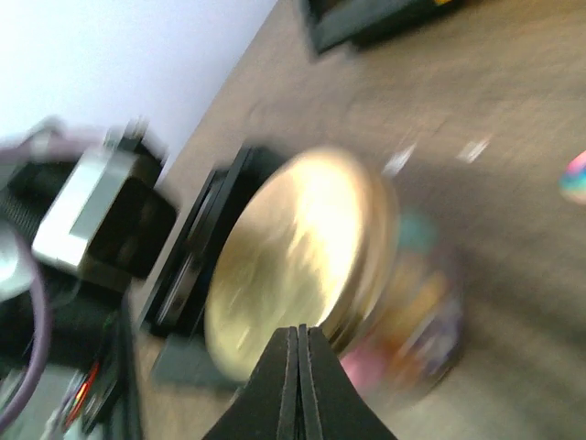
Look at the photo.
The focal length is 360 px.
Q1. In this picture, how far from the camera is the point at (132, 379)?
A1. The camera is 0.327 m from the point at (132, 379).

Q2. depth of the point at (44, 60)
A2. I'd say 0.548 m.

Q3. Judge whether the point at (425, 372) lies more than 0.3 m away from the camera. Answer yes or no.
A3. No

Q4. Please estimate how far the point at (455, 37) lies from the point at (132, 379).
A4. 0.374 m or so.

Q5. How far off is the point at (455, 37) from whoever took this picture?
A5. It's about 0.213 m away.

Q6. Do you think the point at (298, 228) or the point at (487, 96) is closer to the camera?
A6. The point at (298, 228) is the nearer one.

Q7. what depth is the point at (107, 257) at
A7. Around 0.132 m.

